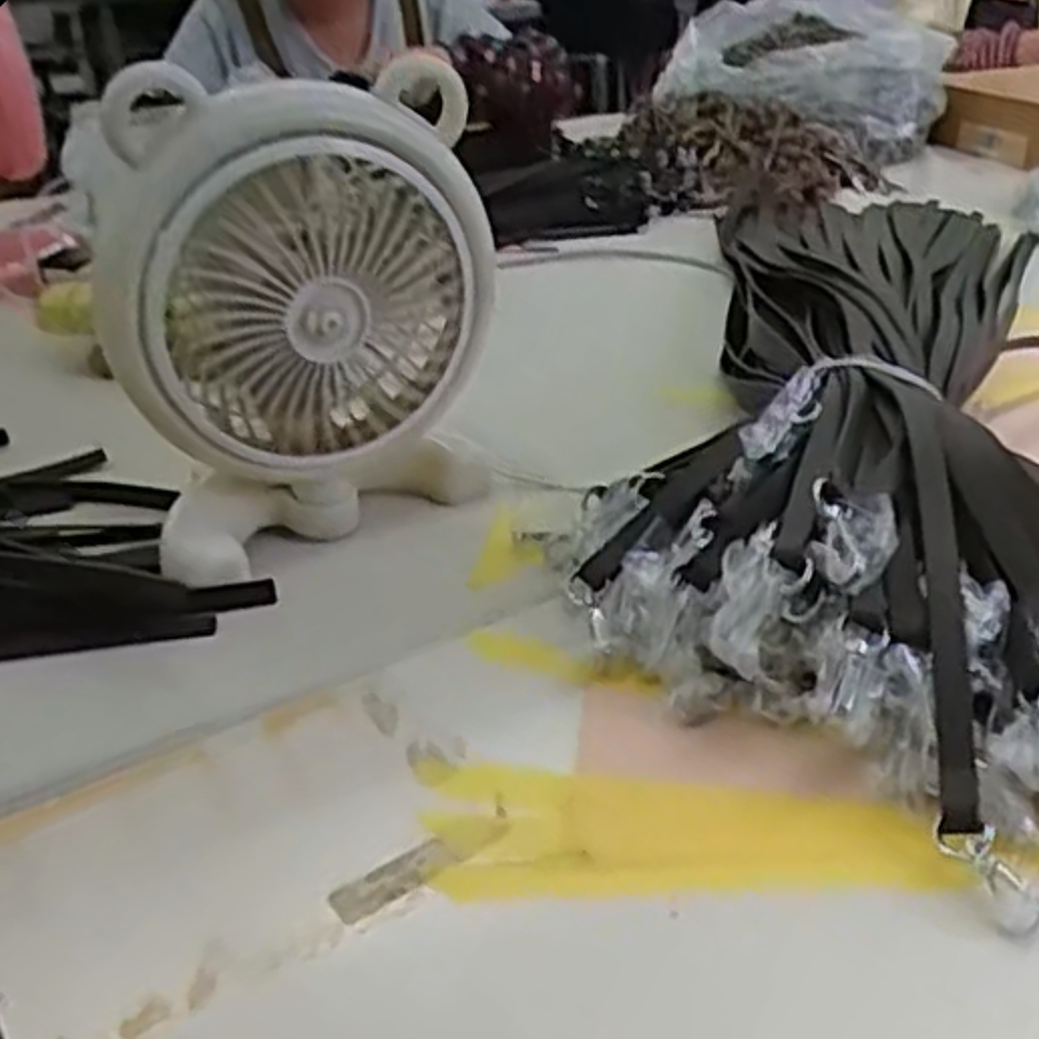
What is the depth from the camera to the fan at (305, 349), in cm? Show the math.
Edges: (240, 85), (240, 582)
True size parallel to the image plane ≈ 29.2 cm
Size in pixels = 582 − 85 = 497 px
Focal length ≈ 1200 px
Depth = focal length × true size ÷ size in pixels = 1200 × 29.2 ÷ 497 = 70.5 cm
